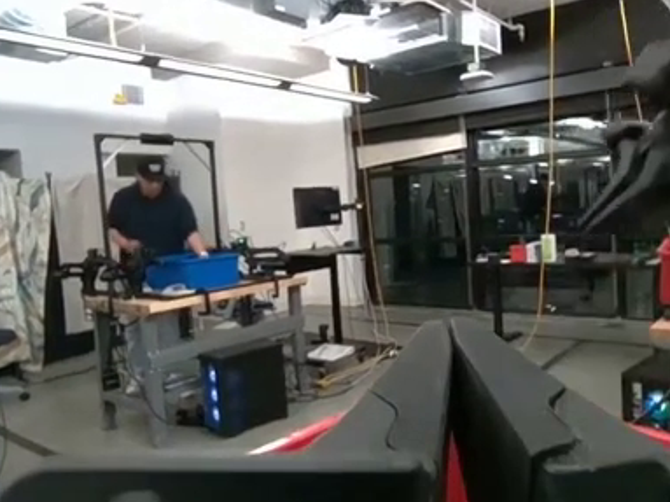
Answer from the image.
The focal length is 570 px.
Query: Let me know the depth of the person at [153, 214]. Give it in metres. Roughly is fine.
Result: 4.1 metres.
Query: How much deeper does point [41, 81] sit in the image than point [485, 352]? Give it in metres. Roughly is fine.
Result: 5.6 metres.
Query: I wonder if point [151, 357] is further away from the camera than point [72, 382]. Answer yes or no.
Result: No.
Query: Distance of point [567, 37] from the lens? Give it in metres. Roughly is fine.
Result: 5.2 metres.
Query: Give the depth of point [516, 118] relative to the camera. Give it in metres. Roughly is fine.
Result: 5.5 metres.
